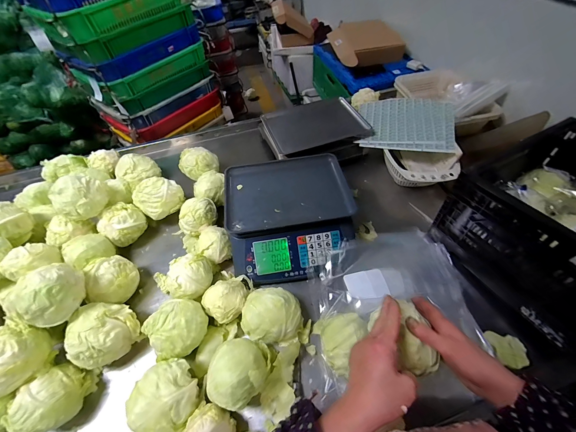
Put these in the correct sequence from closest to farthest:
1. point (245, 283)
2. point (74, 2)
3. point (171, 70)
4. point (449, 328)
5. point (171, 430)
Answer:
point (449, 328), point (171, 430), point (245, 283), point (74, 2), point (171, 70)

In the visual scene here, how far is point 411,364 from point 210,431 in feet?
1.140

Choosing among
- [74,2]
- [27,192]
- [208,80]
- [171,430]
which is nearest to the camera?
[171,430]

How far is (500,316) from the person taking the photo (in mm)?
590

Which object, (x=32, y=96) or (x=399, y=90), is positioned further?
(x=32, y=96)

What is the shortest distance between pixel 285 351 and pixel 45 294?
47.0 cm

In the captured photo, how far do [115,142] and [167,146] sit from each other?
28.77 inches

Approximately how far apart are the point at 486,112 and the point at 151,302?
1.280 meters

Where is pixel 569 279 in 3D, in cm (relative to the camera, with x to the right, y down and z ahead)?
(52.3, 11.7, 46.0)

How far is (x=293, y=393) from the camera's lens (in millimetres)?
493

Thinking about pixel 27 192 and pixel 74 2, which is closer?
pixel 27 192

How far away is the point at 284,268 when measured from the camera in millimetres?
636

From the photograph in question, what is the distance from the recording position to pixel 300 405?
0.302m

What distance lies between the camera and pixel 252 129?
1.034m

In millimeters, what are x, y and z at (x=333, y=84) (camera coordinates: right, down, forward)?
(238, -694, 1309)

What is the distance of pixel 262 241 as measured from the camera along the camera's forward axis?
24.84 inches

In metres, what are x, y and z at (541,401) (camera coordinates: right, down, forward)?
(0.283, 0.207, 0.276)

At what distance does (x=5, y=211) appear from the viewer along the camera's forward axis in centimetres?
62.3

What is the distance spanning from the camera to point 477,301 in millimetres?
625

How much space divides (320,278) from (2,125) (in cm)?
222.7

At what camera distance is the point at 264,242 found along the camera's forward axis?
633 mm

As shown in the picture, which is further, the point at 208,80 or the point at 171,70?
the point at 208,80

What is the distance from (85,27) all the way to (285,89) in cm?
142.2
